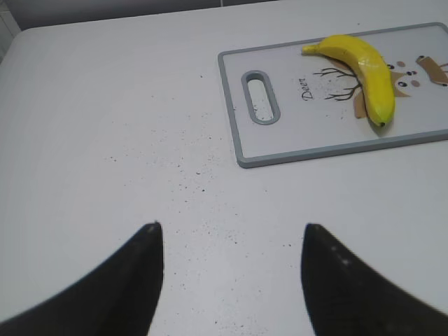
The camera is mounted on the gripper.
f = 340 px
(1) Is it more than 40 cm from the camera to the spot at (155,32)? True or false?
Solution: true
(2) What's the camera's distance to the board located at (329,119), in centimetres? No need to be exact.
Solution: 44 cm
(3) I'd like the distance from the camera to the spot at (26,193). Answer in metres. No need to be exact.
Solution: 0.40 m
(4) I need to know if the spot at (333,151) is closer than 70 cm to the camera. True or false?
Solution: true
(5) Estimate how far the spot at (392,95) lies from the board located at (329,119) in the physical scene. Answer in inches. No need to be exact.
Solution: 3 in
